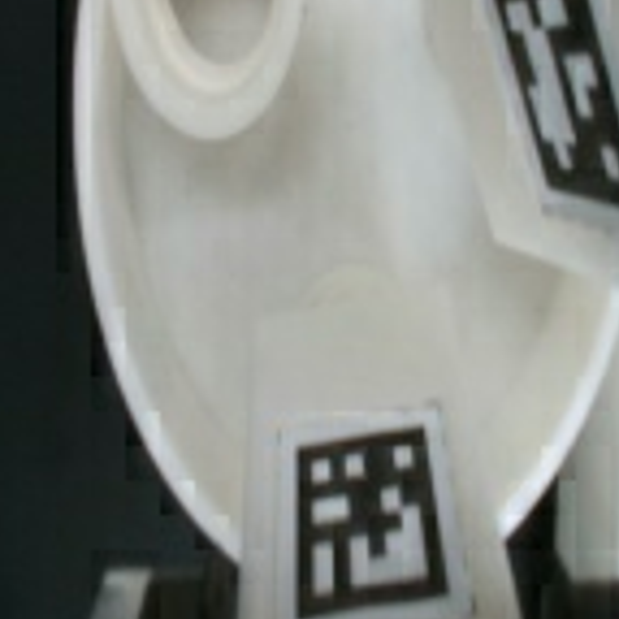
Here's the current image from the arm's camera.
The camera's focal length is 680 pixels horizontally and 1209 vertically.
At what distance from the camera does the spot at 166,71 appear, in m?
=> 0.121 m
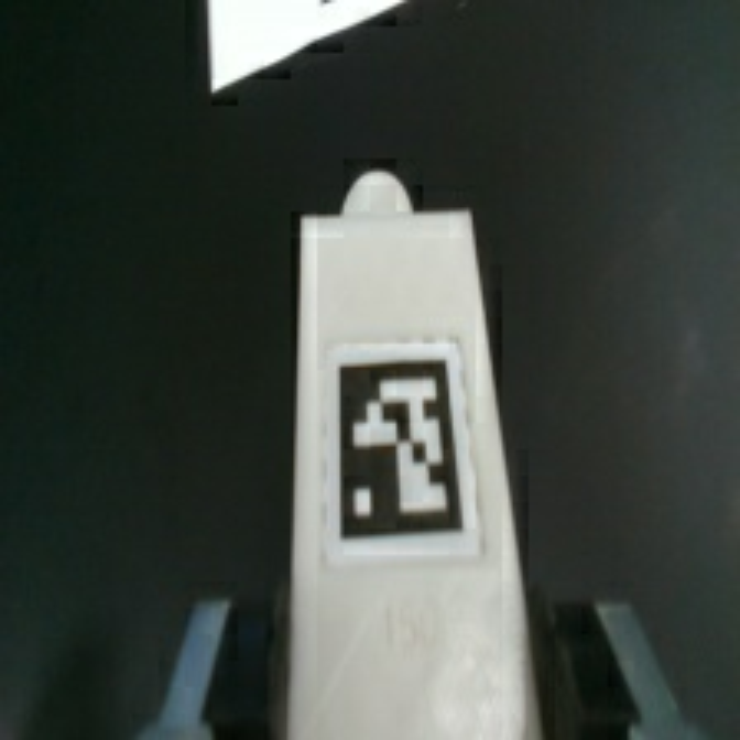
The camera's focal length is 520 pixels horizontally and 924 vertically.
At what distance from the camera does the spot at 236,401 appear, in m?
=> 0.196 m
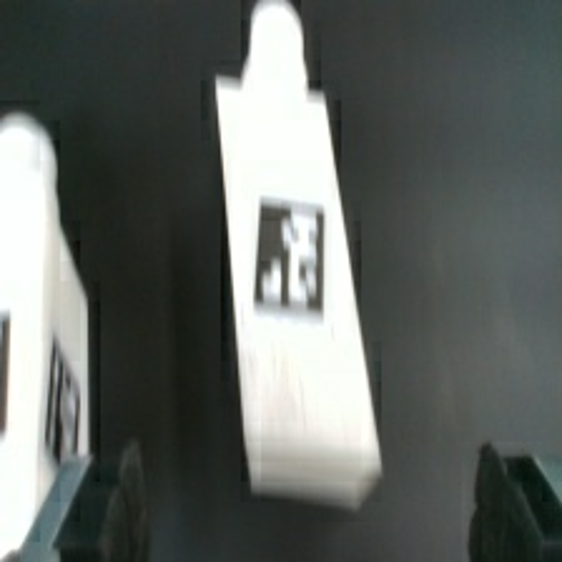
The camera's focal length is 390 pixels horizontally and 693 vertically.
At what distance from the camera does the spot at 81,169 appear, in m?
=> 0.159 m
